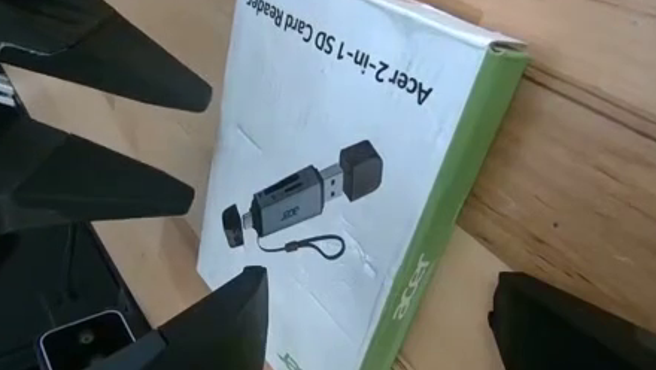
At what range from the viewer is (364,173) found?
0.111m

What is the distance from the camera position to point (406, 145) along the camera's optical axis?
0.332 feet

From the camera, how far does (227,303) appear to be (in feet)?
0.277

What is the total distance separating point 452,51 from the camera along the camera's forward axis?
9.0cm

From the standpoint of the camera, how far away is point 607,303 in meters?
0.090

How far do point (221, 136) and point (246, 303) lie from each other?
0.079 metres

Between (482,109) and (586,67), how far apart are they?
0.064 feet

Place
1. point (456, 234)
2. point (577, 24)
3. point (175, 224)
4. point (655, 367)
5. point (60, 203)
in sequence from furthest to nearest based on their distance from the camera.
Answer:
point (175, 224) → point (60, 203) → point (456, 234) → point (577, 24) → point (655, 367)

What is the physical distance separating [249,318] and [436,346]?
5.8 cm

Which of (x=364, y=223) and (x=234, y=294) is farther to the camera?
(x=364, y=223)

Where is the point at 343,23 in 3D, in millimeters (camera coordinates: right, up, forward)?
(4, 36, 108)

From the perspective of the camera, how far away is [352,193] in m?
0.114

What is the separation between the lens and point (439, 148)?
0.314 feet

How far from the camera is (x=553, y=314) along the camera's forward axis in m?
0.078

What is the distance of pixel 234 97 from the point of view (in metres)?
0.145

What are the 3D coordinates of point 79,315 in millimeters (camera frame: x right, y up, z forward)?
(-147, -77, 287)

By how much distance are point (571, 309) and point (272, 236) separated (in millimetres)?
84

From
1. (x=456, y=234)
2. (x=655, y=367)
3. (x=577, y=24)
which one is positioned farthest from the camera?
(x=456, y=234)

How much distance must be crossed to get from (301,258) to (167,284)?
0.136 m

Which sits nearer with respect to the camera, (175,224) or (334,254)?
(334,254)

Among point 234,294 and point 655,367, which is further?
point 234,294

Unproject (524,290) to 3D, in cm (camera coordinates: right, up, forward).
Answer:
(3.7, -2.0, 8.8)
